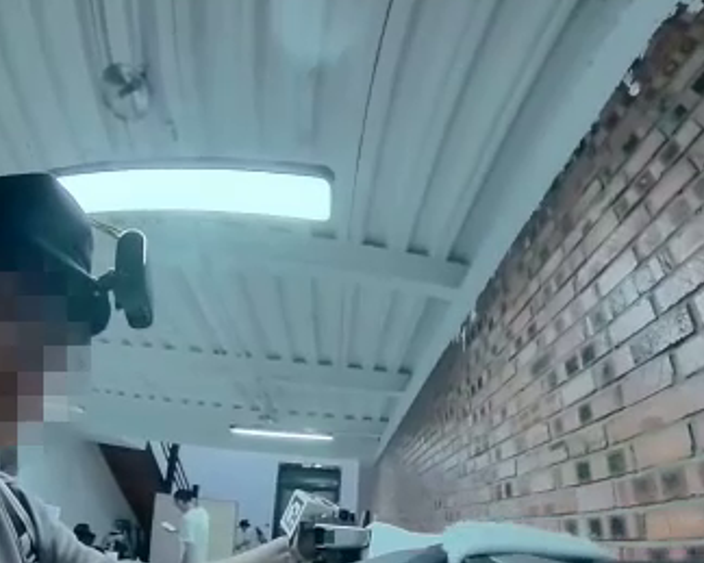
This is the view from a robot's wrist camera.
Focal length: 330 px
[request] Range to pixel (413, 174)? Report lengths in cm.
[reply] 149.6 cm.
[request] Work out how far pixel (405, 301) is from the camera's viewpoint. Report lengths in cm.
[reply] 215.8 cm.
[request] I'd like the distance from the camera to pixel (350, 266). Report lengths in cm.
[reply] 176.1 cm.
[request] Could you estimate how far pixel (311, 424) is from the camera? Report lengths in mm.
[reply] 3944 mm.
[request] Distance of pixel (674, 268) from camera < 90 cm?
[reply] Yes.
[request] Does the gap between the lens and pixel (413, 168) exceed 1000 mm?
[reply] Yes.
